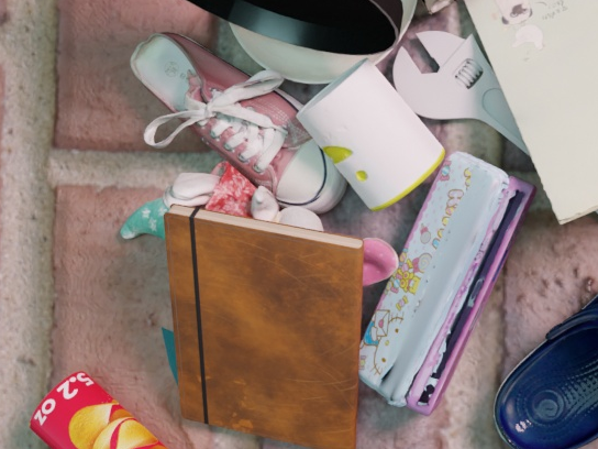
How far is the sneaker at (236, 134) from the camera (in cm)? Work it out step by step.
Opposite edges: (147, 38), (342, 196)
Actual span across the line of sight ~ 22.4 cm
Apparent span = sqrt((342 - 147)**2 + (196 - 38)**2) = 251 px
Focal length ~ 1010 px
Distance = focal length * actual span / apparent span = 1010 * 22.4 / 251 = 90.1 cm
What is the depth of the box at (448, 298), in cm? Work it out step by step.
Opposite edges: (496, 167), (388, 403)
Actual span across the line of sight ~ 21.8 cm
Apparent span = sqrt((496 - 388)**2 + (403 - 167)**2) = 260 px
Distance = focal length * actual span / apparent span = 1010 * 21.8 / 260 = 84.7 cm
